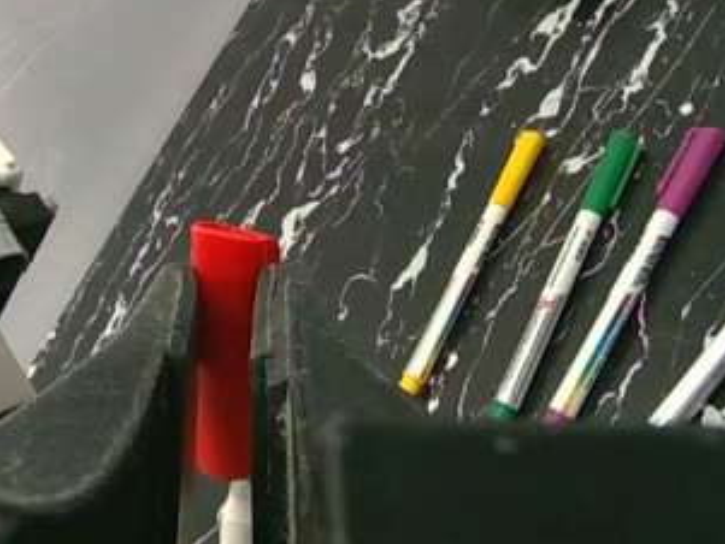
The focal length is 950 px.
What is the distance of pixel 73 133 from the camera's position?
79.4 cm

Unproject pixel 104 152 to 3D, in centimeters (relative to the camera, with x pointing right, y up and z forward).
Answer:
(-22.7, 10.5, 81.5)

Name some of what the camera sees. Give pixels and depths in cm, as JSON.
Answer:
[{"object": "red pen cap", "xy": [230, 335], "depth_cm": 14.1}]

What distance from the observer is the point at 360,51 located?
653mm

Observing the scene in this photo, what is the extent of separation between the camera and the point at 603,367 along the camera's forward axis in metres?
0.39

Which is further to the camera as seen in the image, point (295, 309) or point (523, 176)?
point (523, 176)

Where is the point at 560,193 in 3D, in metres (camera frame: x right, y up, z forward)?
(0.092, 0.037, 0.451)

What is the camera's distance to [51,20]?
0.77 meters

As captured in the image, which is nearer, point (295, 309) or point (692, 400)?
point (295, 309)

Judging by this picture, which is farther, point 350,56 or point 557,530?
point 350,56

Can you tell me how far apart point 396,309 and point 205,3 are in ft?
1.55

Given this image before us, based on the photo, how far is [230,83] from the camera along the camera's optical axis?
0.78 meters

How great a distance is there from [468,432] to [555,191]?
429mm

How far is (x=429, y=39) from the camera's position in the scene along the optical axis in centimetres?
59.7

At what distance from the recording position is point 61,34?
0.77 metres

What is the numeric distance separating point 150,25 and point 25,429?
2.593ft

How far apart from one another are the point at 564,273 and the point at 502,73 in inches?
6.31

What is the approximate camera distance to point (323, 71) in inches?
26.62
